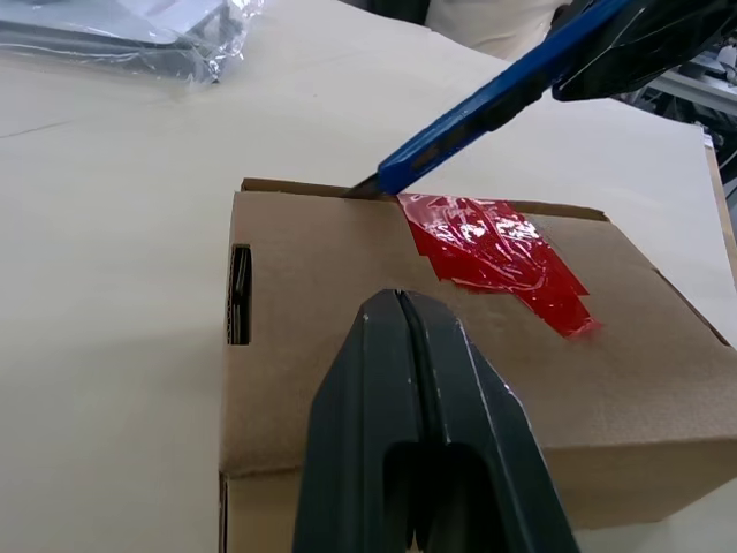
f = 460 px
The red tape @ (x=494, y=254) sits 135mm from the camera.
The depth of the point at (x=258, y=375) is 88mm.
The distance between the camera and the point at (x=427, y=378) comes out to 66mm.
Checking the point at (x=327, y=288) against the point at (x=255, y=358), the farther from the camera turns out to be the point at (x=327, y=288).
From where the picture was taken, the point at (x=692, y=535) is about 139mm away.
